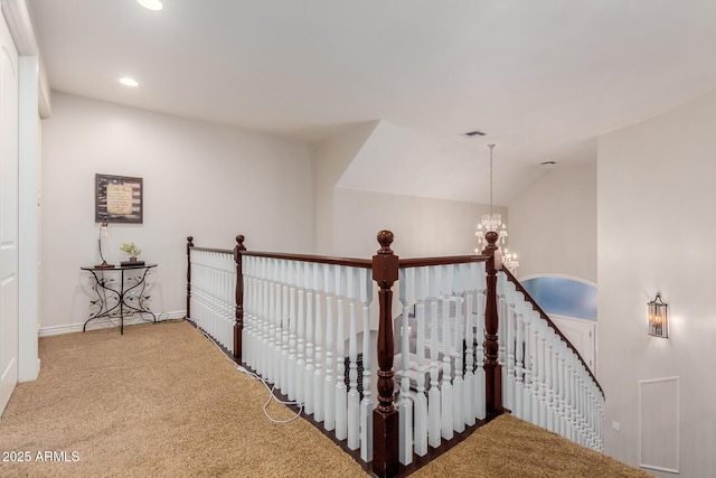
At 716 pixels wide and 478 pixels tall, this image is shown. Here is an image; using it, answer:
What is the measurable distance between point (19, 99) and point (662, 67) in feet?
16.3

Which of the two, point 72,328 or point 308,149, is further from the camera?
point 308,149

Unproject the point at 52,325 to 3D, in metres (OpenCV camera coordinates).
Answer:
(-3.20, 0.90, 3.74)

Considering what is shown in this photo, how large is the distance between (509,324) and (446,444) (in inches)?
36.4

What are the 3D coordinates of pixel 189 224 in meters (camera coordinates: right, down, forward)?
(-2.16, -0.19, 4.58)

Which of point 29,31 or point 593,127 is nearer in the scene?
point 29,31

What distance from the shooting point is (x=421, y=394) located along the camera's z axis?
5.73ft

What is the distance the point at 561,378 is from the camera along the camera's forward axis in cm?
288

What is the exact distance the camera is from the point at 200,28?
8.60 ft

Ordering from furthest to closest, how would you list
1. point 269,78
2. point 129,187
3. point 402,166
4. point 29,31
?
point 402,166 > point 129,187 > point 269,78 > point 29,31

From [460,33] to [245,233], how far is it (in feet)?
12.0

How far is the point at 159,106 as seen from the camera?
163 inches

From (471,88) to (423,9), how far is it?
4.50 feet

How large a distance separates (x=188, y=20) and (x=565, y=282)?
772cm

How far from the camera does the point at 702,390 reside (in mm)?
3688

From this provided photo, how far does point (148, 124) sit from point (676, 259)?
20.6ft

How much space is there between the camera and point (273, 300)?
2492mm

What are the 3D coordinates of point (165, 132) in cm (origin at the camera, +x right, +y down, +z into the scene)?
(-238, -131, 440)

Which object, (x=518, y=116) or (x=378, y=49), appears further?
(x=518, y=116)

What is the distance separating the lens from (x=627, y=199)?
179 inches

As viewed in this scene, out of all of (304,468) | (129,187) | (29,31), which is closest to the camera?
(304,468)

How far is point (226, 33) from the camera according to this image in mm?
2674

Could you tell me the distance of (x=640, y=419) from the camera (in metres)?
4.39
